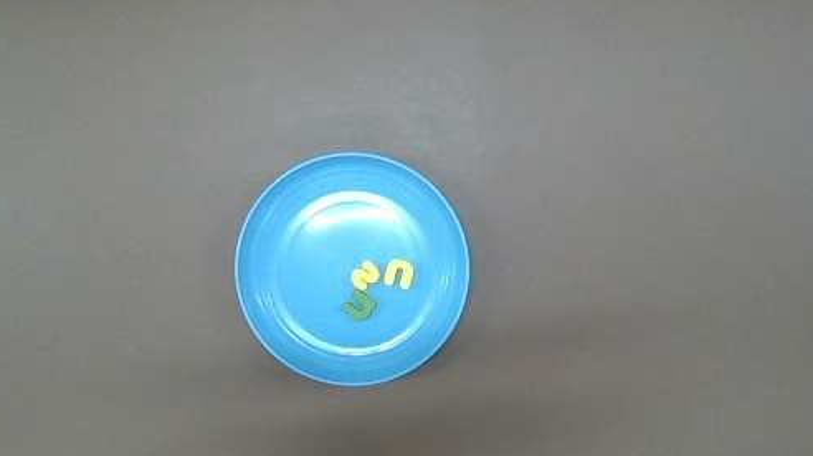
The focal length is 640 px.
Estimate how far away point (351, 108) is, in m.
0.55
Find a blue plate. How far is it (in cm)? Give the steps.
Pixel: (352, 247)
Opposite edges: (237, 269), (468, 269)
Size in the image = 468 - 237 = 231 px
Physical size ≈ 19.6 cm
Distance from the camera = focal length * physical size / size in the image = 640 * 19.6 / 231 = 54.3 cm
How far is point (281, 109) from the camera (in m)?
0.55
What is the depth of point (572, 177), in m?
0.55
